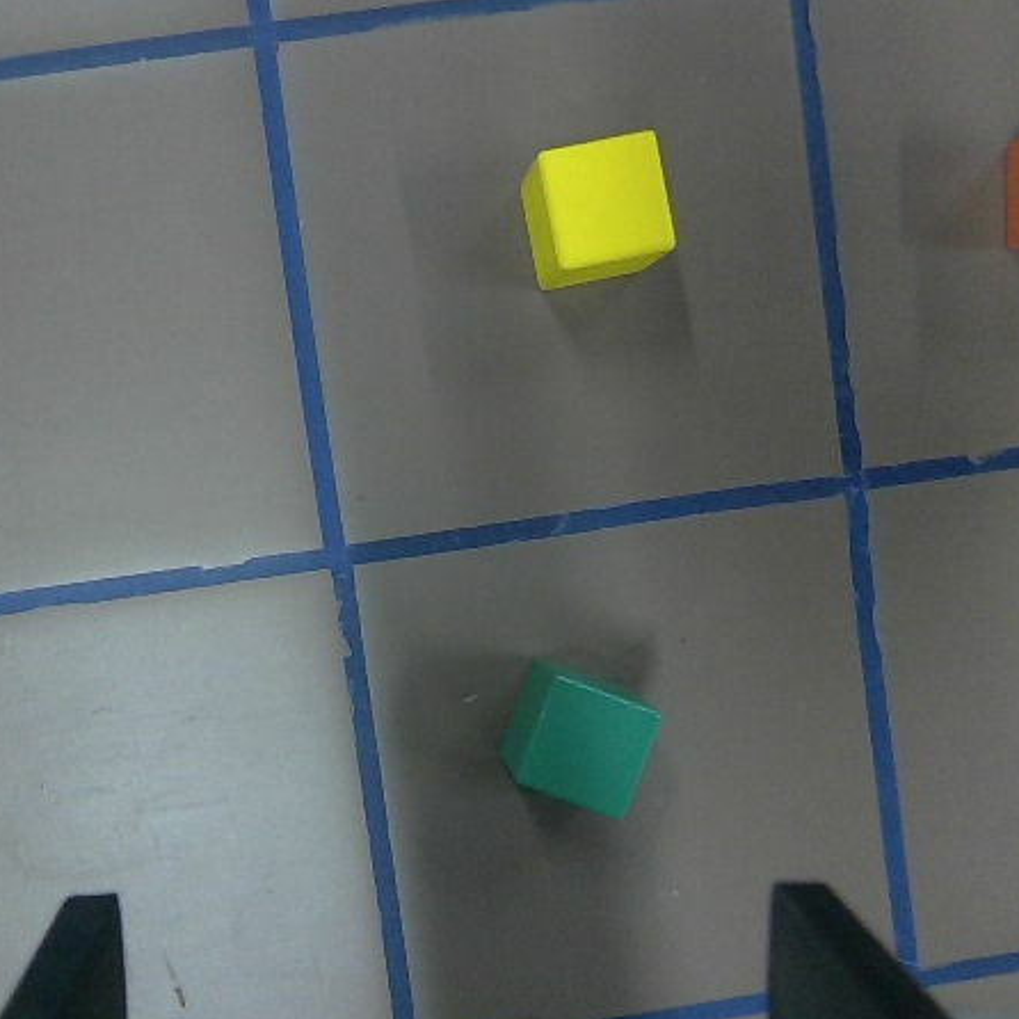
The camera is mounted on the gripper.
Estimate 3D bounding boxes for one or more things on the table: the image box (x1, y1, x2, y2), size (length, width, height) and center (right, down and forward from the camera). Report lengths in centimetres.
yellow cube: [521, 130, 676, 290]; [5.5, 5.5, 5.0]; [3.3, -12.4, 47.3] cm

